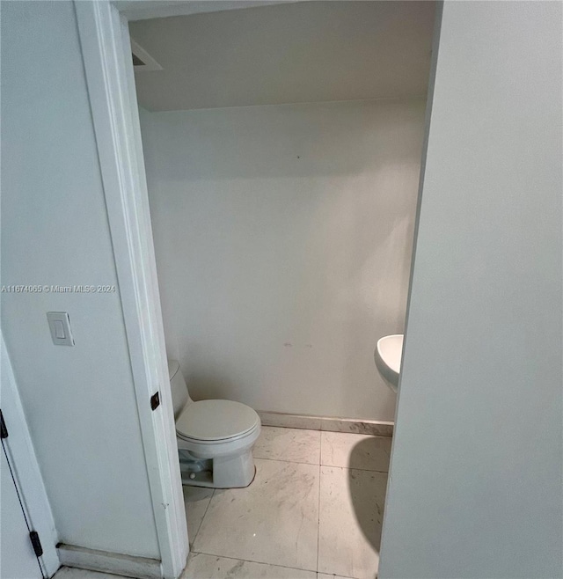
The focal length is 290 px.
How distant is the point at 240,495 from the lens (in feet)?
5.14

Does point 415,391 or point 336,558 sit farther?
point 336,558

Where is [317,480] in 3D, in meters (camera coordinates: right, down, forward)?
(0.20, 1.10, 1.64)

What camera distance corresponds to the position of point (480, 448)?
87cm

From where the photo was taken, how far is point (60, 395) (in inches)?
41.0

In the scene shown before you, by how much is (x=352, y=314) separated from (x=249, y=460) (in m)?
1.04

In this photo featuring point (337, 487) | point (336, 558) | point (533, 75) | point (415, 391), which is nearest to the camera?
point (533, 75)

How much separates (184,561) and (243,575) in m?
0.26

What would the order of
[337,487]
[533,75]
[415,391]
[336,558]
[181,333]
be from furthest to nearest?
[181,333]
[337,487]
[336,558]
[415,391]
[533,75]

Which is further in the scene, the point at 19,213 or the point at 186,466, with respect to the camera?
the point at 186,466

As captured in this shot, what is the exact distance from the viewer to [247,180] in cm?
167

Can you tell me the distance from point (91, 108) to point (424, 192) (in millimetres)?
907

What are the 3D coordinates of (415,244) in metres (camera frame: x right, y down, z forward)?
(0.36, -0.12, 0.76)

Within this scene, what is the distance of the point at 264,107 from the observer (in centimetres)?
157

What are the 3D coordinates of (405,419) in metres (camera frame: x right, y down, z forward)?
(0.38, 0.40, 0.88)

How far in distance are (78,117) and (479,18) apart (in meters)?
1.01

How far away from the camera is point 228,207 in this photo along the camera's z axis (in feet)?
5.64

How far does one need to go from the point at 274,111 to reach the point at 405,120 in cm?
70

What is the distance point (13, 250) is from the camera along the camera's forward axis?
91 cm

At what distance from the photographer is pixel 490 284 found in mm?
748

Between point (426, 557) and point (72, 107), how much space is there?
1822mm

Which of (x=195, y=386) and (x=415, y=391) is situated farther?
(x=195, y=386)

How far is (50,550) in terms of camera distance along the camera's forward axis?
3.93ft
